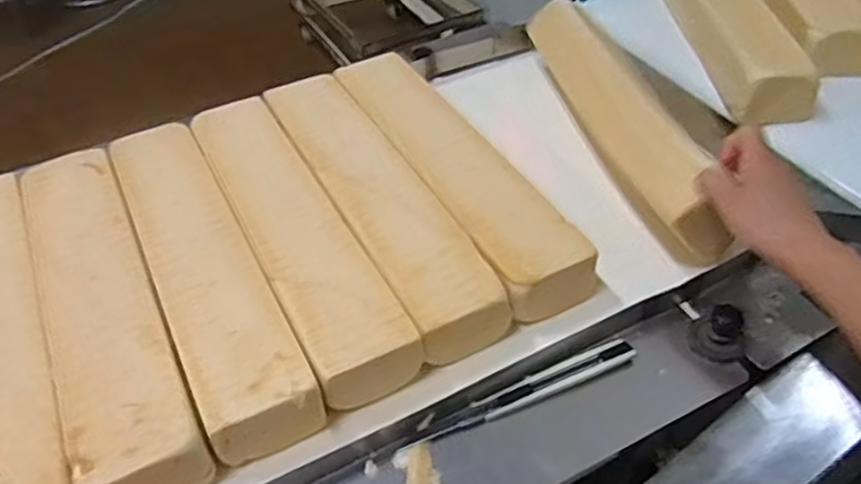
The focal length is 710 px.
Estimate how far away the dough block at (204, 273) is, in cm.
58.8
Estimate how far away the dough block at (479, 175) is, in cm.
66.8
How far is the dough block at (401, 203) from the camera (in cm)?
64.1
